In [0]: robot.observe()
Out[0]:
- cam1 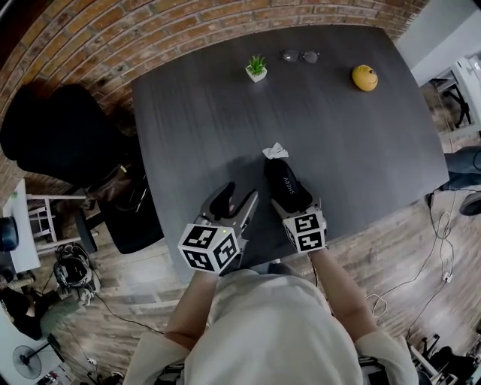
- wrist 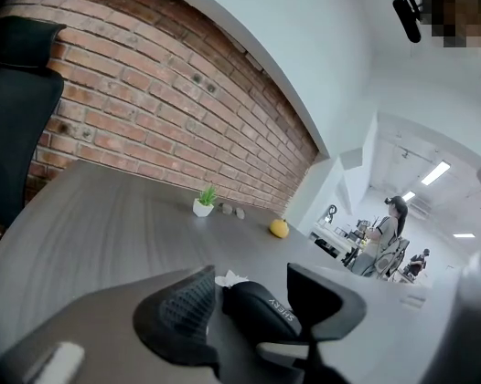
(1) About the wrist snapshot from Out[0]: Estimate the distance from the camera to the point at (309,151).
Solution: ~107.0 centimeters
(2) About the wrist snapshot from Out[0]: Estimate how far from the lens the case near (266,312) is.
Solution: ~15.4 centimeters
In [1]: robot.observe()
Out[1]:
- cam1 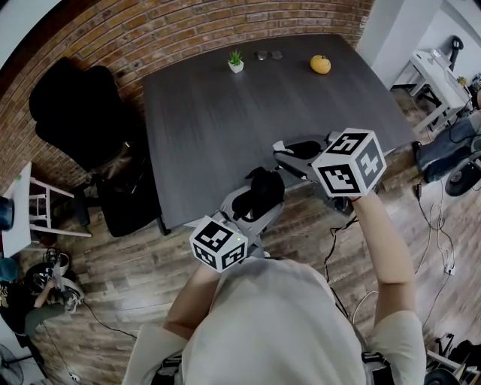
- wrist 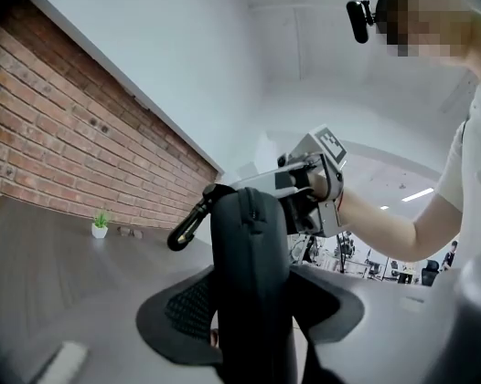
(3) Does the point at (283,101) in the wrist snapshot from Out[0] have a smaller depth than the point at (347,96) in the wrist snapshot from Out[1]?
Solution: yes
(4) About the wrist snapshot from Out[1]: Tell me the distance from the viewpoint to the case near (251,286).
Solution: ~8.1 centimeters
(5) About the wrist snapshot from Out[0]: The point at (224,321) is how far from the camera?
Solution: ~16.6 centimeters
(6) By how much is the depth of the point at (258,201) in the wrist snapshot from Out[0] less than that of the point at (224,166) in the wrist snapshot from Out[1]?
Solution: 36.2 centimeters
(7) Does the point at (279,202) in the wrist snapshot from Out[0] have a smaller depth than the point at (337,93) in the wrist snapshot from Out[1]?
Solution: yes
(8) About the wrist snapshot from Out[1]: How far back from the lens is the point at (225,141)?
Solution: ~126.0 centimeters
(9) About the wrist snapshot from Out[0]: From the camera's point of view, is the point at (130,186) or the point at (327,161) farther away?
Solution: the point at (327,161)
